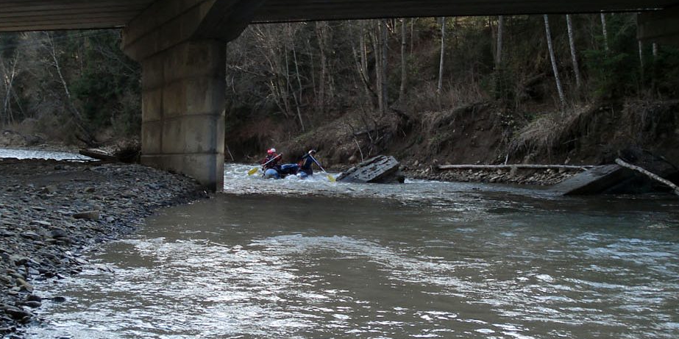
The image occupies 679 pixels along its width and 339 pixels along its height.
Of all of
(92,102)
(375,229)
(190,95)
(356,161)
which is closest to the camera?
(375,229)

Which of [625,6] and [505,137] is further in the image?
[505,137]

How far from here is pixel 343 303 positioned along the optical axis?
253 inches

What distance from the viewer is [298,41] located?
4213 cm

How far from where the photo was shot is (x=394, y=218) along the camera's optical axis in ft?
45.6

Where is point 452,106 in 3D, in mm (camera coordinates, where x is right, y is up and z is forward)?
(4833, 2705, 32332)

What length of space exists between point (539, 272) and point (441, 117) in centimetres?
2411

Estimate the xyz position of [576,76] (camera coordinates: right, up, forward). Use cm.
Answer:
(901, 356, 2898)

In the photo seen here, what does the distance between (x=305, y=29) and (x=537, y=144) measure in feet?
62.2

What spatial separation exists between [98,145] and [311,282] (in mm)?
36810

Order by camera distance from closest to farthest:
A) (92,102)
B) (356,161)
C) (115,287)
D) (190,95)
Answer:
(115,287), (190,95), (356,161), (92,102)

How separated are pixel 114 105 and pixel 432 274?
46362mm

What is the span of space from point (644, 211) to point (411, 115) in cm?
1828

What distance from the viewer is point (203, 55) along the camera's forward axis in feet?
60.9

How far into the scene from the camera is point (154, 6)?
68.2ft

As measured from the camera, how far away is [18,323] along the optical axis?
210 inches

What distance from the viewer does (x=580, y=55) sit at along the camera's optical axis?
3108 cm

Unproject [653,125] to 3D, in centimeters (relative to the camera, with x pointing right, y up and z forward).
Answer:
(986, 139, 2402)

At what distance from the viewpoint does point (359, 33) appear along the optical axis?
3998 centimetres

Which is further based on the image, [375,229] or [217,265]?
[375,229]

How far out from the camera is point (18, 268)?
7079 millimetres

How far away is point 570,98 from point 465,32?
34.9ft

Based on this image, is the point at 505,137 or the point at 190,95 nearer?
the point at 190,95
